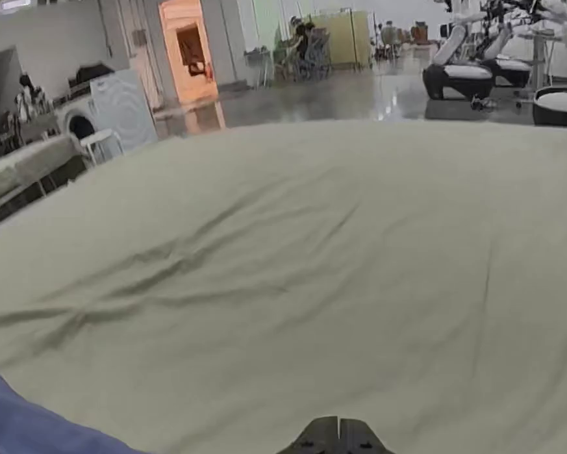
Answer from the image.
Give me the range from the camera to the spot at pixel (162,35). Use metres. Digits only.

7.321

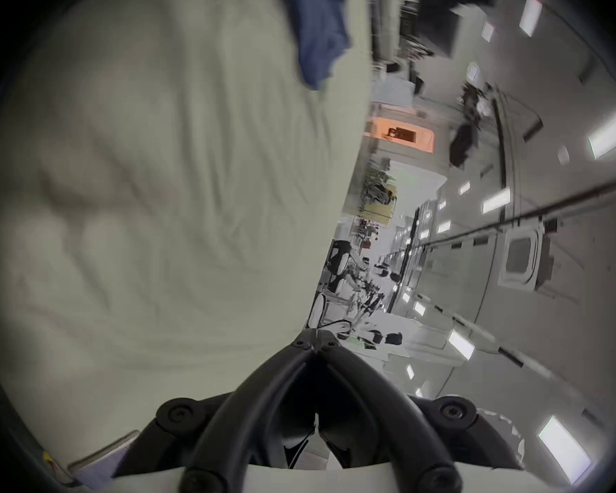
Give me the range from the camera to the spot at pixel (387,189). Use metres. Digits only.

6.633

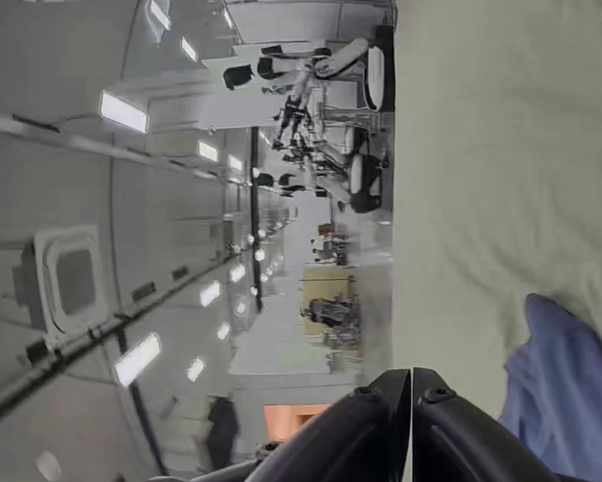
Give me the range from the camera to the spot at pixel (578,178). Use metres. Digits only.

0.191

